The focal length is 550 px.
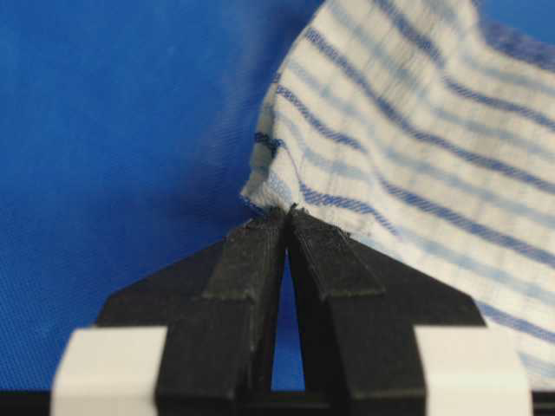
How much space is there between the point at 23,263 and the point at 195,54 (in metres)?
0.10

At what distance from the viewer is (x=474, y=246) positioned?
19.1 cm

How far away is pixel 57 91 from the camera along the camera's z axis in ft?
0.69

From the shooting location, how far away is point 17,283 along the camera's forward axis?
7.55 inches

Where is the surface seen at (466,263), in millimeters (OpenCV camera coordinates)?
(69, 20, 190)

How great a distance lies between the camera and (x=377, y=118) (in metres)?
0.20

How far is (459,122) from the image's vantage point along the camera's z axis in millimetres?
200

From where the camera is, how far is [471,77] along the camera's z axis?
204 mm

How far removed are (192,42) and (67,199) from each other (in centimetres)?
7.8

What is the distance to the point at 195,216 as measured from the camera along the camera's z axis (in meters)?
0.20

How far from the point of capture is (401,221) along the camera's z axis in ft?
0.63

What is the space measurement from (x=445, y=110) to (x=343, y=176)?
4.7 cm

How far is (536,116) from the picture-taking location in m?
0.20

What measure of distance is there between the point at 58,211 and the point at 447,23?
155 millimetres

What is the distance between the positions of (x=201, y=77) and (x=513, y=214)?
0.411 feet

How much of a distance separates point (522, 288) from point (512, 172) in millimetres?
41

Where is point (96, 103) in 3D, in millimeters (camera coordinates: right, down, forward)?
(-65, -39, 210)

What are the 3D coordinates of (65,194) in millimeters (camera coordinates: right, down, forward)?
(-74, -4, 200)
